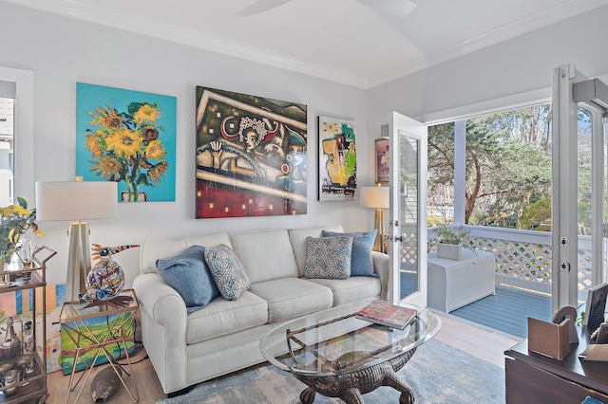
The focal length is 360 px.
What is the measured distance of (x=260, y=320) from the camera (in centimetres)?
249

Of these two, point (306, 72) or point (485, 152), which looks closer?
point (306, 72)

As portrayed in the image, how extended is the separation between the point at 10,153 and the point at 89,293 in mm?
1230

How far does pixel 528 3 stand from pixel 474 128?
365cm

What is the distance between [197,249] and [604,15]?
133 inches

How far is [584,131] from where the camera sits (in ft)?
7.11

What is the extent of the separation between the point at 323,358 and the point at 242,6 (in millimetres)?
2489

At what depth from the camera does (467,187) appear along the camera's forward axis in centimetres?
634

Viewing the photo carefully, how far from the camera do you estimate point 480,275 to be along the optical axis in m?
4.27

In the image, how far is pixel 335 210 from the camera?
4.19m

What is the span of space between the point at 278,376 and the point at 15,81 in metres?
2.71

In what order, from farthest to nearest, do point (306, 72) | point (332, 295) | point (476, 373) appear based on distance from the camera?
1. point (306, 72)
2. point (332, 295)
3. point (476, 373)

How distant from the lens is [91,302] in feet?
7.16

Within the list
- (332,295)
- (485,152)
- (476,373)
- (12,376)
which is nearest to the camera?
(12,376)

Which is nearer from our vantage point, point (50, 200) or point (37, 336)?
point (50, 200)

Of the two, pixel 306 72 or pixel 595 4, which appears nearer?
pixel 595 4

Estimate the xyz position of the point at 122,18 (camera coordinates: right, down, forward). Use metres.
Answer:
(-1.43, -1.45, 2.80)

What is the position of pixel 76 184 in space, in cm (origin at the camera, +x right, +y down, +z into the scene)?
(-139, -11, 217)

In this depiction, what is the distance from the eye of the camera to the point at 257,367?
8.33ft

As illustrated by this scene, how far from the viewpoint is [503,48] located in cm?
310

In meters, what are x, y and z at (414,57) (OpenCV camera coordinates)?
(1.14, -1.50, 3.67)

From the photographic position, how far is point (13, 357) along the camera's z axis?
2033 mm

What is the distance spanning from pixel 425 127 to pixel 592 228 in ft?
5.93
